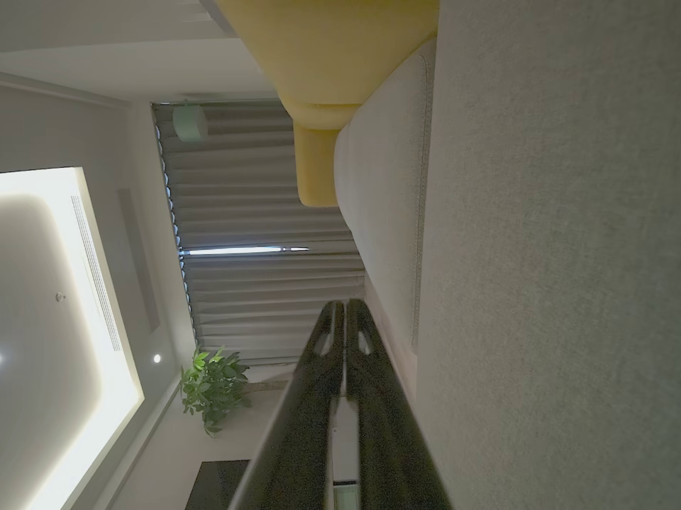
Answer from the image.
Relative to the camera, the surface at (478, 244) sits at a depth of 0.25 metres.
From the surface at (201, 347) to the surface at (98, 307) it is 1.50 metres.
The z-distance from the camera to the surface at (153, 151) is 3.51 metres.
The surface at (98, 307) appears at a camera distance of 2.81 metres.
The surface at (201, 347) is farther from the camera than the surface at (79, 114) by 1.33 metres.
The camera is separated from the surface at (135, 89) by 2.72 metres.
The surface at (135, 89) lies at a distance from the surface at (653, 488) of about 3.37 metres.
Along the camera's viewing axis, the surface at (653, 488) is 0.12 metres out.
